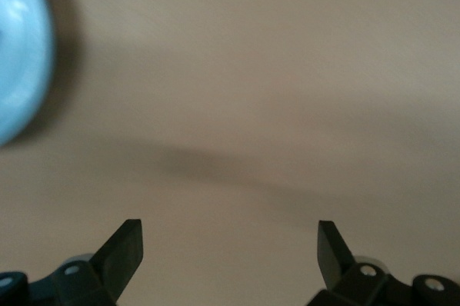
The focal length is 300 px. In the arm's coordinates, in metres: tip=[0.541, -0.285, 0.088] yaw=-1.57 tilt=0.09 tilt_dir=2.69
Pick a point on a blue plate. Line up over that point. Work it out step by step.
Blue plate: at (19, 53)
Spot straight below the gripper: (241, 177)
Gap right in the picture ≈ -0.174 m
Gap up in the picture ≈ 0.109 m
Picture right, in the arm's axes = (cos(yaw), sin(yaw)) = (cos(-1.57), sin(-1.57)) = (0.001, -1.000)
Picture up, in the arm's axes = (-sin(yaw), cos(yaw)) = (1.000, 0.001)
Move = gap right * picture right + gap up * picture up = -0.174 * (0.001, -1.000) + 0.109 * (1.000, 0.001) = (0.109, 0.174) m
Target = tip + move = (0.541, -0.285) + (0.109, 0.174) = (0.650, -0.111) m
Distance to move = sqrt(0.109^2 + 0.174^2) = 0.205 m
Lined up already (within 0.02 m)? 0.205 >= 0.02, so no
